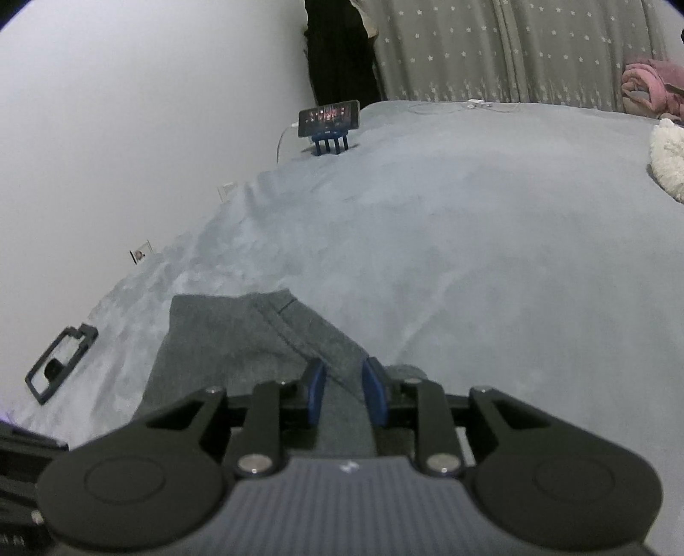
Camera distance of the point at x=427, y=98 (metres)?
About 1.851 metres.
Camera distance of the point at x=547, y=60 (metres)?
About 1.327 metres.
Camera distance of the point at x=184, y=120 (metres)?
About 1.013 metres.
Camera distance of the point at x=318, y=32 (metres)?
About 1.490 metres.
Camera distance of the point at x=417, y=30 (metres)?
About 1.537 metres.
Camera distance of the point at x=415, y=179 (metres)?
About 0.401 metres.
